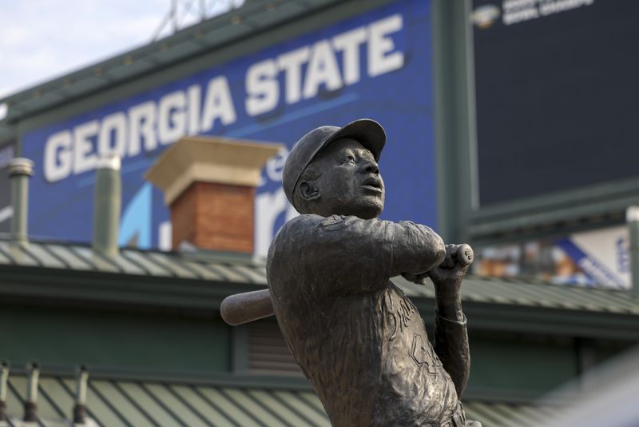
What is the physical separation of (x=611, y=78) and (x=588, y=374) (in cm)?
875

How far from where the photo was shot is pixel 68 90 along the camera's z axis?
37000mm

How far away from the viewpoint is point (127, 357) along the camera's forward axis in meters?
17.4

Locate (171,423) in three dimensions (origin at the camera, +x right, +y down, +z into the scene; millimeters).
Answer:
(-1521, 2152, 16266)

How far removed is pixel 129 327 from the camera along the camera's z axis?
17.4 metres

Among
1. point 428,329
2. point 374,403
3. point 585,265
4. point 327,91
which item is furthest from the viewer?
point 327,91

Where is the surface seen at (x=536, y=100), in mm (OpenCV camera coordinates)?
(3785, -1973, 27656)

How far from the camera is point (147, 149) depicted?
35781 millimetres

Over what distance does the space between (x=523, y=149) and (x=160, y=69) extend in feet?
35.5

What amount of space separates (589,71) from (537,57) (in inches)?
41.2

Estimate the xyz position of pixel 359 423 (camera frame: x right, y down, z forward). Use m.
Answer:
(0.14, 0.71, 5.40)

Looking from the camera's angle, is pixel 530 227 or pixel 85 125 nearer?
pixel 530 227

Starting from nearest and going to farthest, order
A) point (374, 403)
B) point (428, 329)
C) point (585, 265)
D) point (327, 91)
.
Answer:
point (374, 403) < point (428, 329) < point (585, 265) < point (327, 91)

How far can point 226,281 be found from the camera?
56.5 feet

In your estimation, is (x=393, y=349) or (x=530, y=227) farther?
(x=530, y=227)

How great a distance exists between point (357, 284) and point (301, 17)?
92.1 feet

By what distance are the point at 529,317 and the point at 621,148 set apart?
335 inches

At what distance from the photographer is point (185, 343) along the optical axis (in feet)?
57.8

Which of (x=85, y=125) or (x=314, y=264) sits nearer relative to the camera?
(x=314, y=264)

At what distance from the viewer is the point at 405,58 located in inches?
1217

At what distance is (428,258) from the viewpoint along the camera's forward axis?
17.5 ft

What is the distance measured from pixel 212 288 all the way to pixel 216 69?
17.7 m

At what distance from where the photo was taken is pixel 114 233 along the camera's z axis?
18922 millimetres
